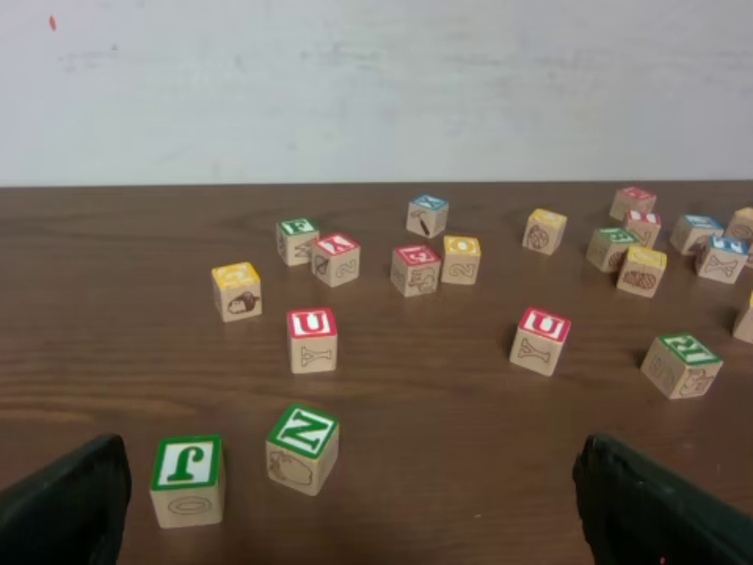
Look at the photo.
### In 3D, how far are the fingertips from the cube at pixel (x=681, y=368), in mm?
309 mm.

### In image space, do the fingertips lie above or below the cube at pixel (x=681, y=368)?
Below.

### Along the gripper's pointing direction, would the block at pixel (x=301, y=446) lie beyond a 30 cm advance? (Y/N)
N.

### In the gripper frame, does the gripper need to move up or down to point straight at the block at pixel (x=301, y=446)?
Down.

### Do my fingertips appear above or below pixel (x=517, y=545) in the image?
Above.

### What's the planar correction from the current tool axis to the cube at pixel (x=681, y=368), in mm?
211 mm right, 117 mm down.

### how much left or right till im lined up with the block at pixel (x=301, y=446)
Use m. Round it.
0.02 m left.

